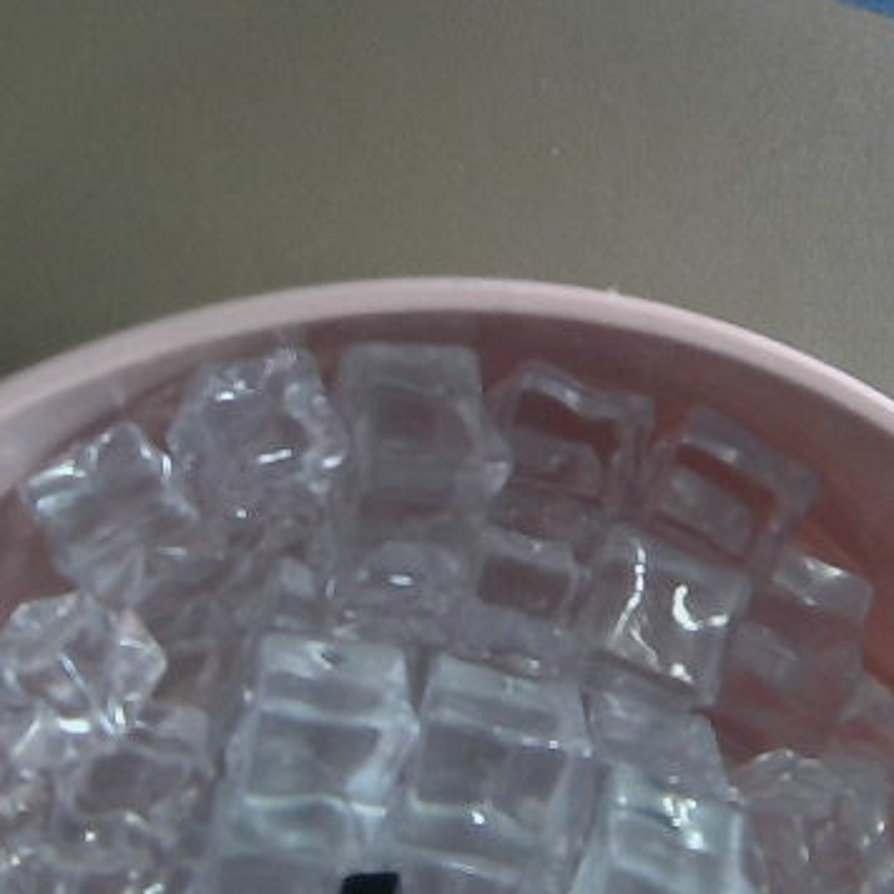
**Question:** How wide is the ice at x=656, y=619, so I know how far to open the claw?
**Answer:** Approximately 23 mm.

